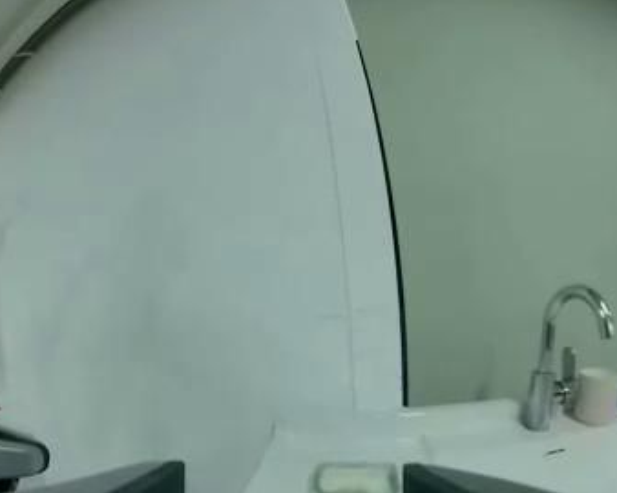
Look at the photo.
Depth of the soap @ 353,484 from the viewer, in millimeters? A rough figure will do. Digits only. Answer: 271
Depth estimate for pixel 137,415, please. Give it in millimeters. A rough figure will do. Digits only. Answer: 534
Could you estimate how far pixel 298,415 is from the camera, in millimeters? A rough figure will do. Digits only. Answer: 477
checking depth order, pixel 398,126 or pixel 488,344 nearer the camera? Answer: pixel 488,344
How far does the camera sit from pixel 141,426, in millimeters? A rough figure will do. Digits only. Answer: 526
